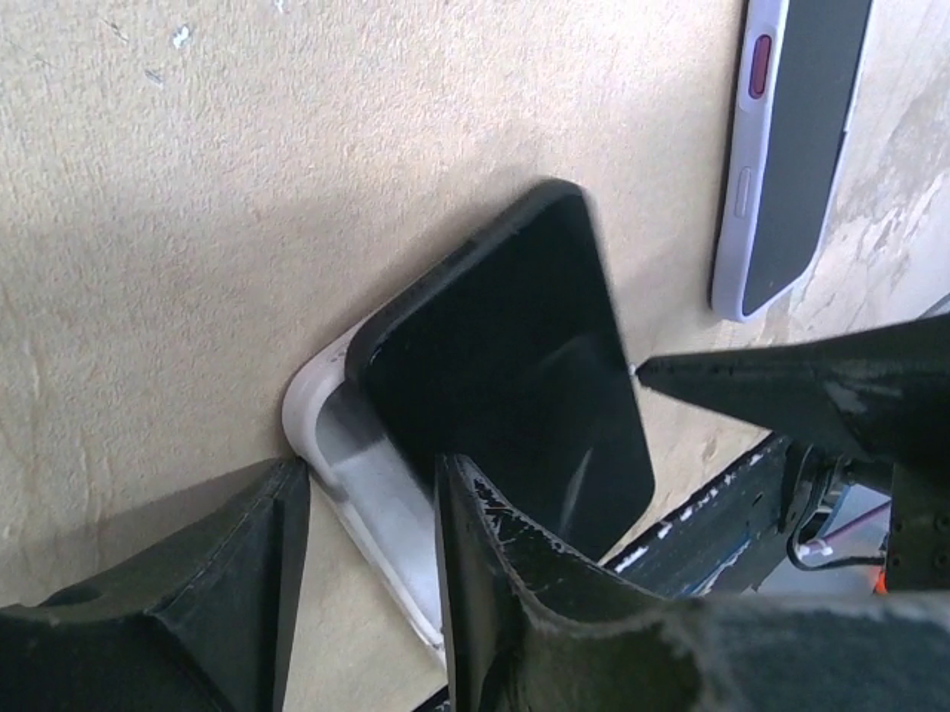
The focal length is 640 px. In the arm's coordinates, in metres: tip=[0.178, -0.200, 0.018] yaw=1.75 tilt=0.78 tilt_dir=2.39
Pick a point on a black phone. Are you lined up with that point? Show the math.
Black phone: at (487, 367)
Going straight down, the gripper lands at: (359, 459)
Gap right in the image ≈ 0.030 m
Gap up in the image ≈ 0.020 m
Image right, in the arm's axes = (cos(yaw), sin(yaw)) = (cos(1.75), sin(1.75)) = (-0.178, 0.984)
Image up, in the arm's axes = (-sin(yaw), cos(yaw)) = (-0.984, -0.178)
Move = gap right * image right + gap up * image up = 0.030 * (-0.178, 0.984) + 0.020 * (-0.984, -0.178) = (-0.025, 0.026) m
Target = tip + move = (0.178, -0.200) + (-0.025, 0.026) = (0.153, -0.174) m
Distance to move = sqrt((-0.025)^2 + 0.026^2) = 0.036 m
Lined up (within 0.02 m)? 0.036 >= 0.02, so no
